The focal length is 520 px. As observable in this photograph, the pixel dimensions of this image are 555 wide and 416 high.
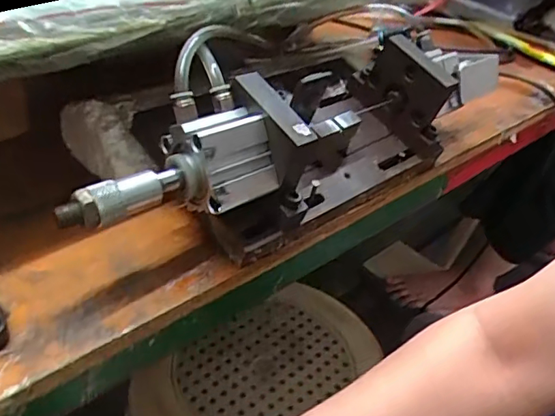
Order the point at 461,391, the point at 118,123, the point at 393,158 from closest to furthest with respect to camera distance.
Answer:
the point at 461,391, the point at 118,123, the point at 393,158

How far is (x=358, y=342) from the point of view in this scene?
722mm

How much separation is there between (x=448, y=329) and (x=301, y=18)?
291 mm

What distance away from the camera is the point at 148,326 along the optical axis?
1.051ft

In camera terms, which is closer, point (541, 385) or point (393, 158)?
point (541, 385)

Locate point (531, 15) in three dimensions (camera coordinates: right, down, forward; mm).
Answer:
(457, -346, 930)

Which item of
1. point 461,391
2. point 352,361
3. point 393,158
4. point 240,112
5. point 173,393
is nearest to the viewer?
point 461,391

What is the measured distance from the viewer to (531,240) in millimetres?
903

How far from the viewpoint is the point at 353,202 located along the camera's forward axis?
16.72 inches

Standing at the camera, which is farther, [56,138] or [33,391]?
[56,138]

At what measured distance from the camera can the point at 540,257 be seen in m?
1.07

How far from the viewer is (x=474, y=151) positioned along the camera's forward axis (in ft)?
1.84

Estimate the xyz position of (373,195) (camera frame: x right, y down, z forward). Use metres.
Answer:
(0.083, -0.011, 0.445)

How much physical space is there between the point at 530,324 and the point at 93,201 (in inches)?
10.28

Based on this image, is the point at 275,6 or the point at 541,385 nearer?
the point at 541,385

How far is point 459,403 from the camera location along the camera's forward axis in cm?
31.0

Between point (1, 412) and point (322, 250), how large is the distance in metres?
0.26

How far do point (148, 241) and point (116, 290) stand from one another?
0.05 meters

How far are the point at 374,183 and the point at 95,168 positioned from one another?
0.769ft

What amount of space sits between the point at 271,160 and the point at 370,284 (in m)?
1.06

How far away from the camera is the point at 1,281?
1.090 ft

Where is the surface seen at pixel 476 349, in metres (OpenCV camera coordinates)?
(0.120, 0.085, 0.312)

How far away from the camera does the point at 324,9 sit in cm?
46.4
